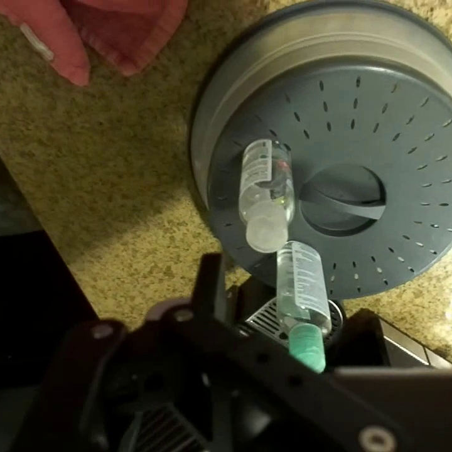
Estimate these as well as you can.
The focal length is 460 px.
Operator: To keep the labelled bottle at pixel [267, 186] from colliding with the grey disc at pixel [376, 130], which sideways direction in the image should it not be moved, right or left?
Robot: right
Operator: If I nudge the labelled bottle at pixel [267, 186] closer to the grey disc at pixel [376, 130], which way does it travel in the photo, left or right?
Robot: right
